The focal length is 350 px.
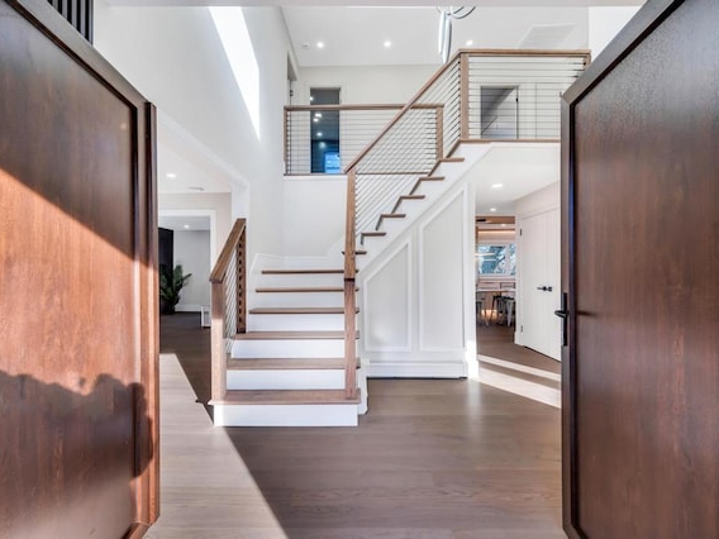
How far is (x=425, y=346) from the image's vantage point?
3844mm

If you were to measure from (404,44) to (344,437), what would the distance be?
653cm

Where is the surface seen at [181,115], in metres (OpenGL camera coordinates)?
(-1.12, 0.97, -2.20)

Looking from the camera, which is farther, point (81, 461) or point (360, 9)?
point (360, 9)

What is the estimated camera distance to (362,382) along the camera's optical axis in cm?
289

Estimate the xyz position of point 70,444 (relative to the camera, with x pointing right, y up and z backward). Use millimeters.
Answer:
(-932, -564, -1118)

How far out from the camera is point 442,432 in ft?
8.26

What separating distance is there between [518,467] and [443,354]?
5.78 feet

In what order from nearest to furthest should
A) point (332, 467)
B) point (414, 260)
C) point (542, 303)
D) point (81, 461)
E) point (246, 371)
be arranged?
point (81, 461), point (332, 467), point (246, 371), point (414, 260), point (542, 303)

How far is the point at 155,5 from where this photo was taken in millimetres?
1555

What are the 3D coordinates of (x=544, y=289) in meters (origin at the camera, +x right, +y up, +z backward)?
(2.47, -0.26, -4.80)

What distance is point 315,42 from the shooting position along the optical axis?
6.13m

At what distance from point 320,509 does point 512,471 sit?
111 centimetres

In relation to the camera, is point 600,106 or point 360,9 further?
point 360,9

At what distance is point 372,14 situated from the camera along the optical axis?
5444 mm

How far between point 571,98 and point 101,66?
182cm

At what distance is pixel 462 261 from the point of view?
12.7ft

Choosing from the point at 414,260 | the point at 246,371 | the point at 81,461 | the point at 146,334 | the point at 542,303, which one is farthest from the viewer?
the point at 542,303

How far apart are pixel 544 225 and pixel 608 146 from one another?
4009mm

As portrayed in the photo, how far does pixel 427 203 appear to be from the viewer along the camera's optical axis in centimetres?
386

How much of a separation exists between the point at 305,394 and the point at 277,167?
3.27m

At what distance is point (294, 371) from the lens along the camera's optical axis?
2796 millimetres

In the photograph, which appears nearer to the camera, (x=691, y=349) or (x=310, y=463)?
(x=691, y=349)
